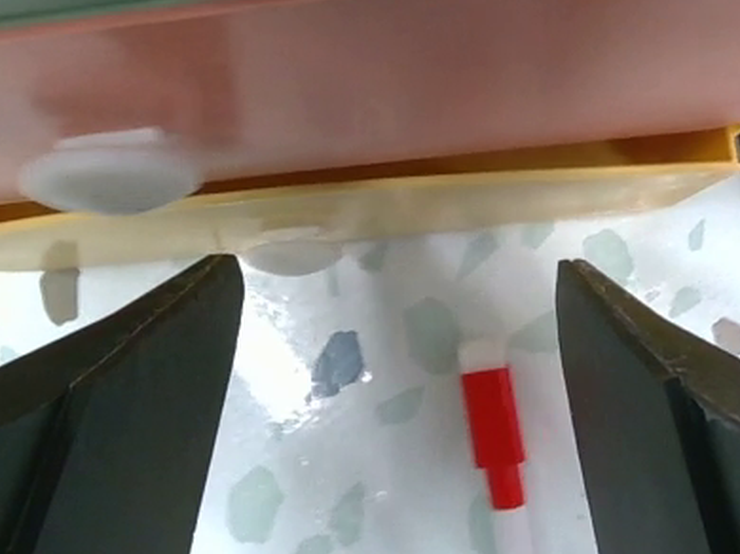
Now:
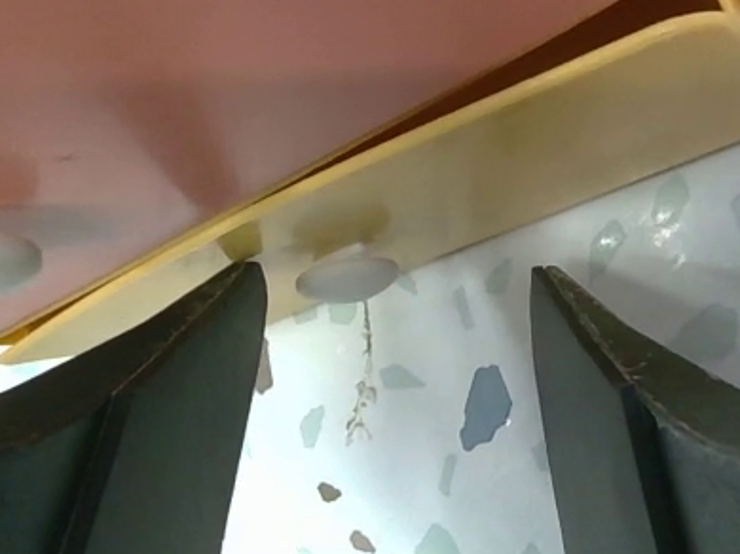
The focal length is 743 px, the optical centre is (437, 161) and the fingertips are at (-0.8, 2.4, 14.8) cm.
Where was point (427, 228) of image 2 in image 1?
[357, 225]
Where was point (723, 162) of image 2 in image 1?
[588, 218]
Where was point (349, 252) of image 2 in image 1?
[302, 232]
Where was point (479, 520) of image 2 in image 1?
[307, 467]
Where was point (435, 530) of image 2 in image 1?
[257, 470]
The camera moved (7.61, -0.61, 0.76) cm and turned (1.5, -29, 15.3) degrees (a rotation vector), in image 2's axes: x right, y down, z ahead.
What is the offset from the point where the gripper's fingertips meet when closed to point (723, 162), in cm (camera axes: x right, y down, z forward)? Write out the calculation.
In image 1: (588, 218)
Lens distortion: small
Without the rotation = (588, 218) rotated by (-1.5, 29, -15.3) degrees = (1084, 142)
Parallax in x = 1084 - 723 = 361 px
Pixels from centre = 1084 - 437 = 647 px
Depth = (focal length × move right - pixels from centre × move ahead) / parallax = (743 × 7.61 - 647 × 0.76) / 361 = (5654.23 - 491.72) / 361 = 5162.51 / 361 = 14.3 cm
Right of the camera = (x - centre x) × depth / focal length = (723 - 437) × 14.3 / 743 = 5.5 cm
Down from the camera = (y - centre y) × depth / focal length = (162 - 161) × 14.3 / 743 = 0.0 cm
Offset = (right, down, depth) - fingertips = (5.5, 0.0, 14.3) - (-0.8, 2.4, 14.8) = (6.3, -2.4, -0.5) cm
Between the fingers? no
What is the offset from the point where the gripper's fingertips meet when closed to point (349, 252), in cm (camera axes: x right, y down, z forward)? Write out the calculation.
In image 1: (302, 232)
Lens distortion: small
Without the rotation = (302, 232) rotated by (-1.5, 29, -15.3) degrees = (712, 238)
Parallax in x = 712 - 349 = 363 px
Pixels from centre = 712 - 437 = 275 px
Depth = (focal length × move right - pixels from centre × move ahead) / parallax = (743 × 7.61 - 275 × 0.76) / 363 = (5654.23 - 209) / 363 = 5445.23 / 363 = 15.0 cm
Right of the camera = (x - centre x) × depth / focal length = (349 - 437) × 15.0 / 743 = -1.8 cm
Down from the camera = (y - centre y) × depth / focal length = (252 - 161) × 15.0 / 743 = 1.8 cm
Offset = (right, down, depth) - fingertips = (-1.8, 1.8, 15.0) - (-0.8, 2.4, 14.8) = (-1.0, -0.6, 0.2) cm
Between the fingers? maybe
